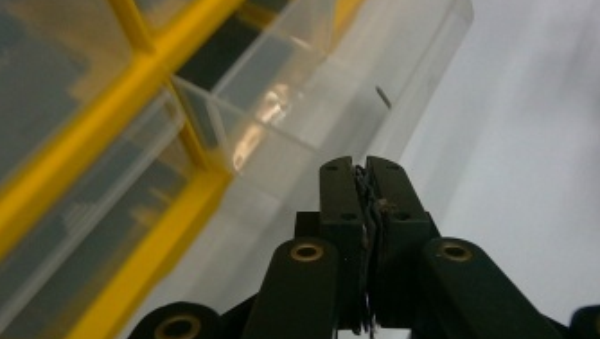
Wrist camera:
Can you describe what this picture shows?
A black two-jawed gripper points toward a pulled-out transparent drawer of a yellow-framed storage cabinet, with a small dark thin object in or near the drawer and a pale surface beyond.

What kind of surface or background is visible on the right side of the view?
A plain, pale white or light grey surface is visible there.

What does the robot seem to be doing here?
It seems to be reaching toward an open clear drawer, perhaps to pick up or drop off a small item.

Which is at a greater distance from the camera, the surface at [78, 239] or the surface at [329, 178]?
The surface at [78, 239].

is the surface at [22, 72] more distant from the lens than the surface at [117, 217]
No.

Depth estimate for the open drawer at [363, 88], please. Roughly is fine. Spell it out.
Two hundred ninety-four millimetres.

